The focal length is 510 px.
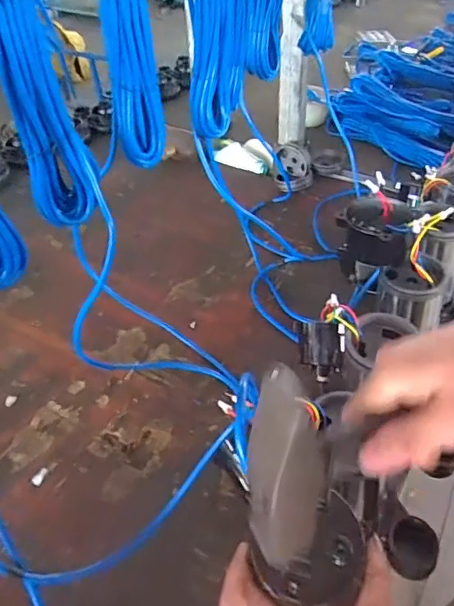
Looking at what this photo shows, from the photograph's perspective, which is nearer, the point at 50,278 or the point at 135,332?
the point at 135,332

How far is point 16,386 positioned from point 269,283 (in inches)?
17.81

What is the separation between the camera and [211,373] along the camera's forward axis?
829 mm

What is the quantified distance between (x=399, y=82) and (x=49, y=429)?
1412mm

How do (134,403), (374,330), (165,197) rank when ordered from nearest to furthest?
(374,330)
(134,403)
(165,197)

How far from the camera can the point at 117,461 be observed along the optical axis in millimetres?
738

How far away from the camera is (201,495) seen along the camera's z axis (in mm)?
709

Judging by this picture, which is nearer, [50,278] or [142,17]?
[142,17]

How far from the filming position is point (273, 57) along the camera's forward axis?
0.856 m

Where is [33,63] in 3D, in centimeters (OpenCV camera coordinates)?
(-17.7, -21.9, 45.0)

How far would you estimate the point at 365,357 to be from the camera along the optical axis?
1.971 ft

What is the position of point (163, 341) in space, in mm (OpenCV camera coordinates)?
(-105, 59, 884)

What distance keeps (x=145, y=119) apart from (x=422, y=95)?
1.215m

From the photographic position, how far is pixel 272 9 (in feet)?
2.596

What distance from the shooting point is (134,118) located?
58.9 cm

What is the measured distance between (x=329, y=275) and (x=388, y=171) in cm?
47.4

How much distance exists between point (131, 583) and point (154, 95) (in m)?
0.559

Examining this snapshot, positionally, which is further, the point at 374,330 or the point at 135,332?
the point at 135,332

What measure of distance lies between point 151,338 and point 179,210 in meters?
0.452

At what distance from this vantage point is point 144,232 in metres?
1.225

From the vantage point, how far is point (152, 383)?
83.3 cm

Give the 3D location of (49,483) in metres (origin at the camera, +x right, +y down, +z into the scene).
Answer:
(-0.226, 0.226, 0.719)

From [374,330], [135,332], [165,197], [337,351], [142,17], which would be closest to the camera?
[142,17]
